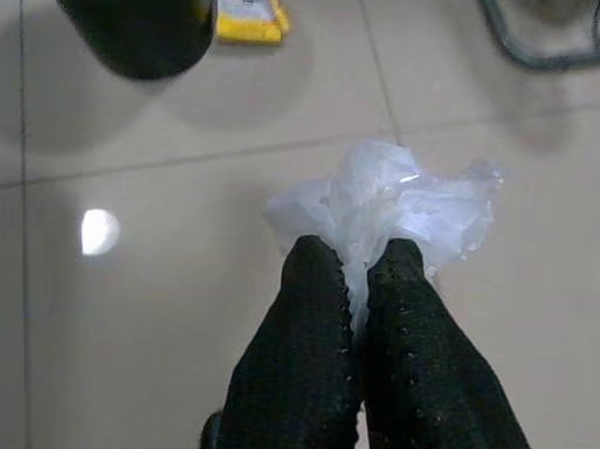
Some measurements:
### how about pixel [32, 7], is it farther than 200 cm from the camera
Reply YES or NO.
NO

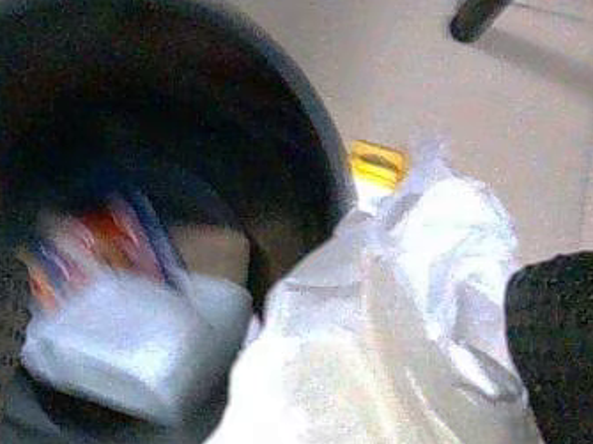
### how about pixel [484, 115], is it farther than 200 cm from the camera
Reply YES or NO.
NO

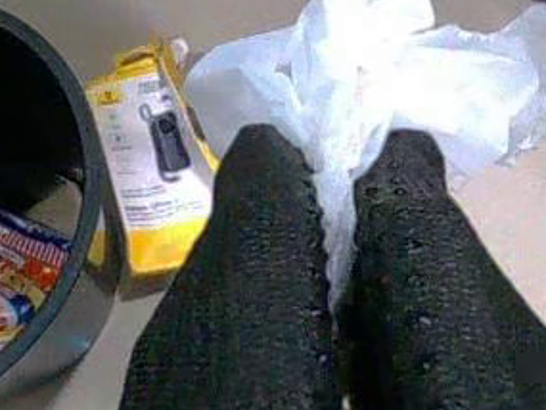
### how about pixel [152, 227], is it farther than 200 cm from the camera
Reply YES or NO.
NO

